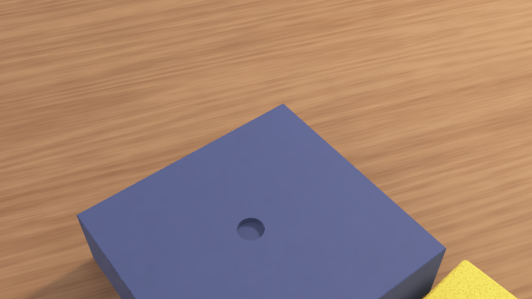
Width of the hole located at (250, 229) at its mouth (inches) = 0.8
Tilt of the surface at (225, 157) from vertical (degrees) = 90
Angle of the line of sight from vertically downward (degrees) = 42
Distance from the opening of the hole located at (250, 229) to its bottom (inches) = 0.2
